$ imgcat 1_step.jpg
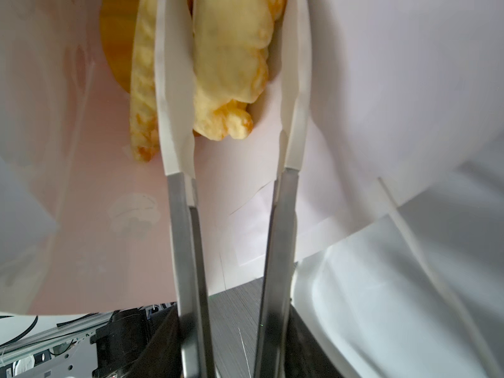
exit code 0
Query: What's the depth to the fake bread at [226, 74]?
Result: 12.0 cm
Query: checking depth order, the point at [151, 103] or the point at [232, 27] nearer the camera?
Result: the point at [232, 27]
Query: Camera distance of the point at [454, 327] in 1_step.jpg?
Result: 8.8 cm
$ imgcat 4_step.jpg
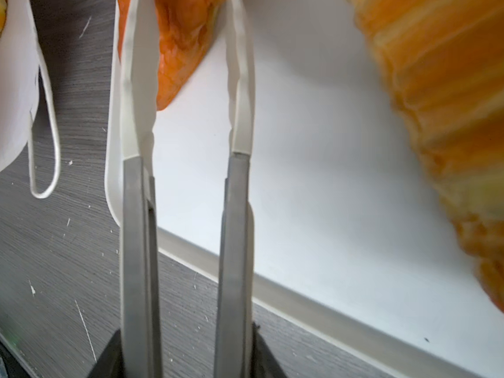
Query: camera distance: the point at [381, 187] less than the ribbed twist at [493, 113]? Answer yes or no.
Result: no
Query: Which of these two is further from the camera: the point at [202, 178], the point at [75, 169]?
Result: the point at [75, 169]
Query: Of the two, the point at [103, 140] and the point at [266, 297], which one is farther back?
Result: the point at [103, 140]
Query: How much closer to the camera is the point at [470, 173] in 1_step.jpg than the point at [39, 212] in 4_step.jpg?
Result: 21.3 cm
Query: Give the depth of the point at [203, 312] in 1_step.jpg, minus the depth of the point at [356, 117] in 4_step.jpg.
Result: -7.3 cm
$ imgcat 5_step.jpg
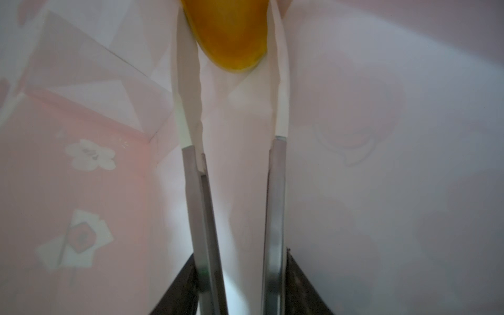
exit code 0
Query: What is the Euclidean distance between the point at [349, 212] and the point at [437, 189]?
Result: 4.7 cm
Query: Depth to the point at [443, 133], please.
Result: 10.9 cm
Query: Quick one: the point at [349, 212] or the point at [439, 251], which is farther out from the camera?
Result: the point at [349, 212]
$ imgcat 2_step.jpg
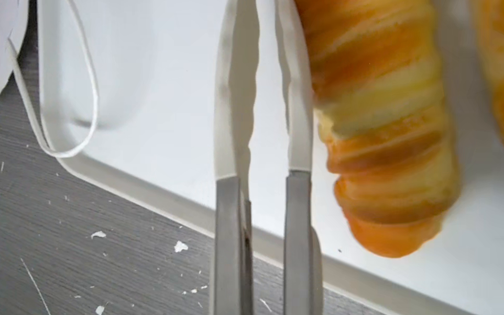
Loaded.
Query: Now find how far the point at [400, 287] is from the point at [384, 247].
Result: 4.3 cm
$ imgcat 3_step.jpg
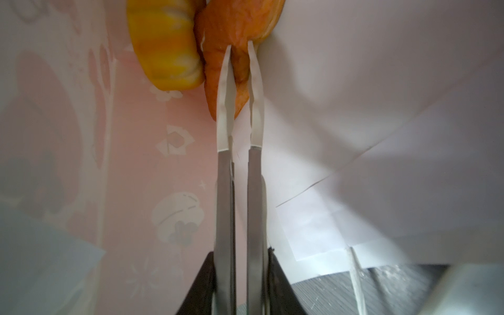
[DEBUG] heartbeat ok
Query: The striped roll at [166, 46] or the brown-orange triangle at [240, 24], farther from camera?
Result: the striped roll
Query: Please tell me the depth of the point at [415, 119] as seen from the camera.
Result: 7.9 cm
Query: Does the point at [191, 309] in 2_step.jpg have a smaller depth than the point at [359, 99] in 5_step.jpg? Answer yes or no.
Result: no
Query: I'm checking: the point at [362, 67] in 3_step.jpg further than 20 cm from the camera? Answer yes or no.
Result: no
